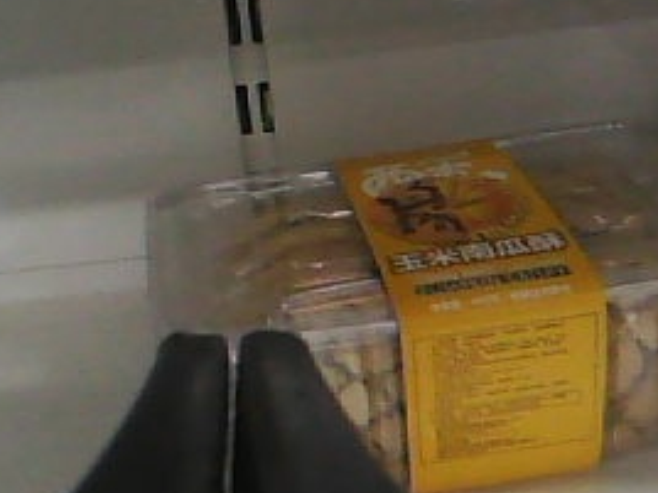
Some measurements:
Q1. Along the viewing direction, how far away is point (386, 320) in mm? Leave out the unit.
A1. 428

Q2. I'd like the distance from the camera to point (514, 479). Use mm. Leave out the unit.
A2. 477

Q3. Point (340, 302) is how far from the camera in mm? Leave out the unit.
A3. 440

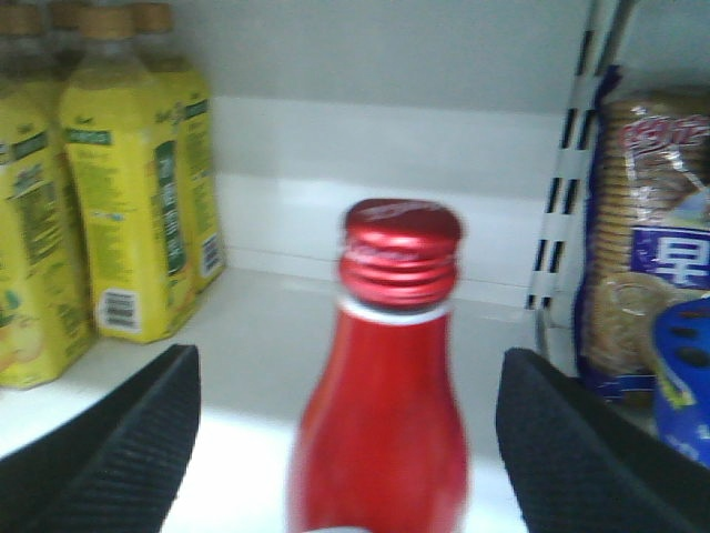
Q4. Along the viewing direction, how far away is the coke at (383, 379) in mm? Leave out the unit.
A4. 126

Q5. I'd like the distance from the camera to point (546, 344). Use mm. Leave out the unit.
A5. 403

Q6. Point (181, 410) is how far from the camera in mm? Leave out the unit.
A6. 103

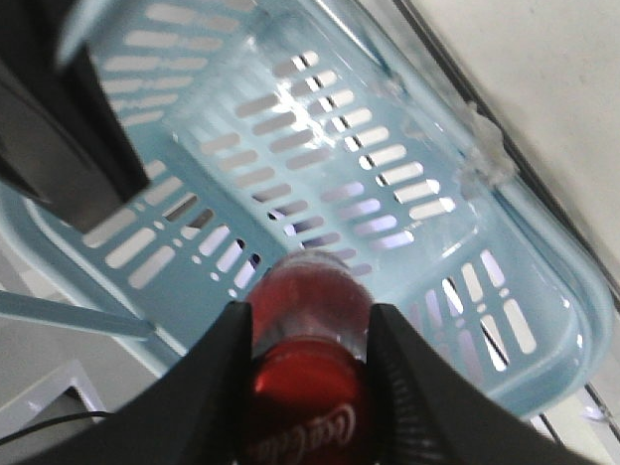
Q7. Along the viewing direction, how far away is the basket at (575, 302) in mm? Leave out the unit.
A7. 219

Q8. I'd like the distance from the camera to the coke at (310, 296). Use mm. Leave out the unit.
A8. 124

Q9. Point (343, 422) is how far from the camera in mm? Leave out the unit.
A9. 70

